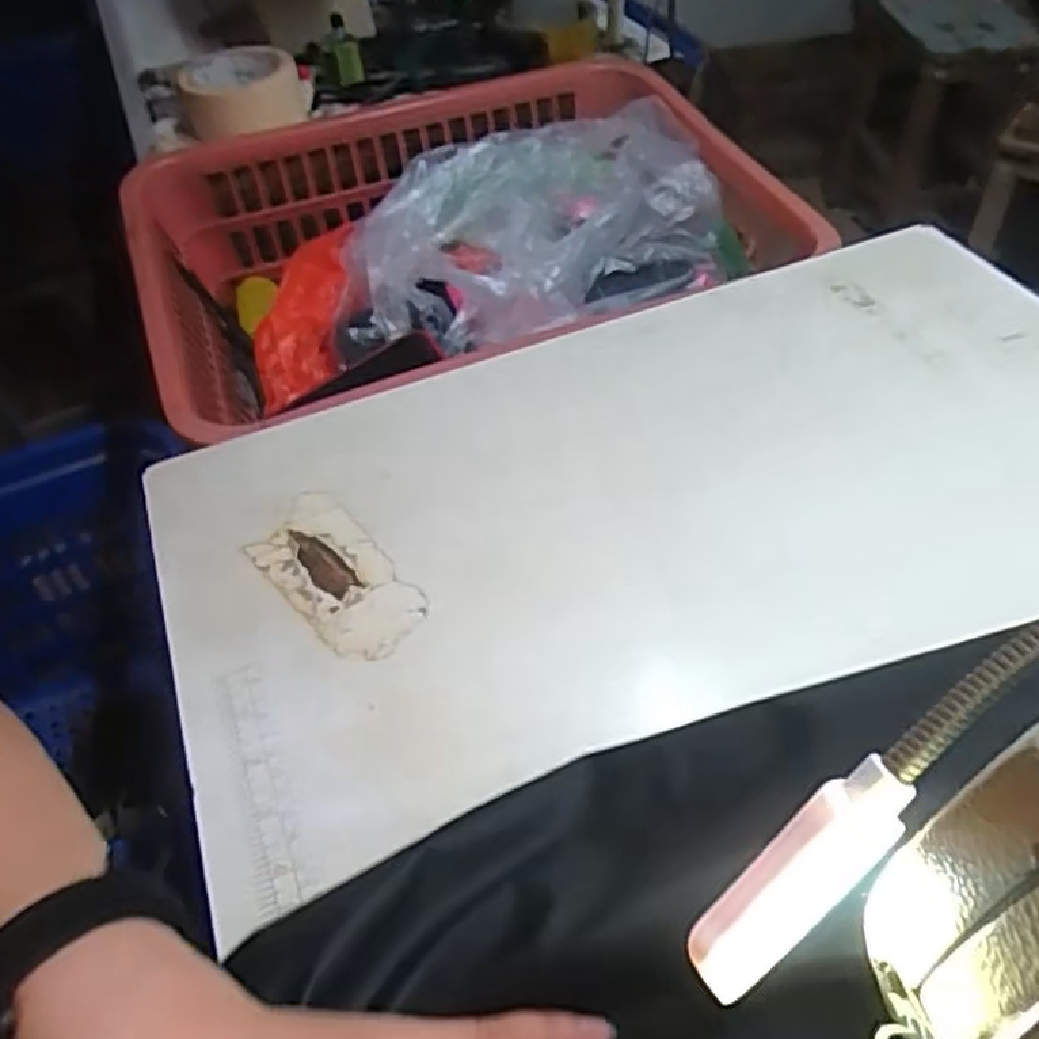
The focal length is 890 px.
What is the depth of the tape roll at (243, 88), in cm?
81.3
